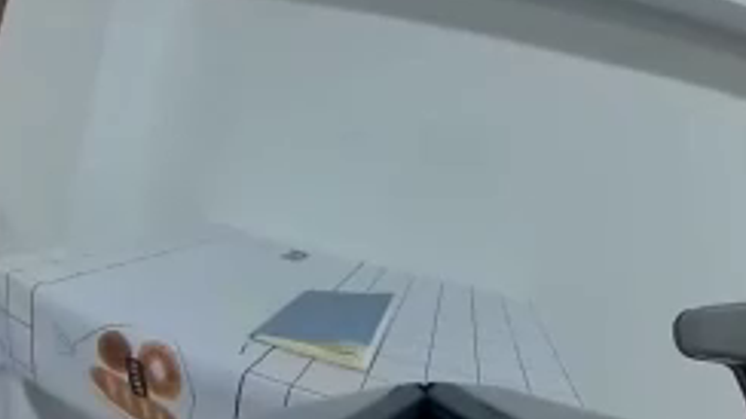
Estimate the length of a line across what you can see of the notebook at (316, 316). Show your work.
Real size ≈ 14.6 cm
Edge pixels: (282, 306), (379, 334)
Size in the image = √((379 - 282)² + (334 - 306)²) = 101 px
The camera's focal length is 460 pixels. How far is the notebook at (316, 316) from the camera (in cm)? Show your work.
Distance = focal length × real size / size in the image = 460 × 14.6 / 101 = 66.5 cm
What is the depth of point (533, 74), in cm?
101.8
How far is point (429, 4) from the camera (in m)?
1.030
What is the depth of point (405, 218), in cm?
103.2
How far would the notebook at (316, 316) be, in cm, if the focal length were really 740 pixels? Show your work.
Distance = focal length × real size / size in the image = 740 × 14.6 / 101 = 107.0 cm
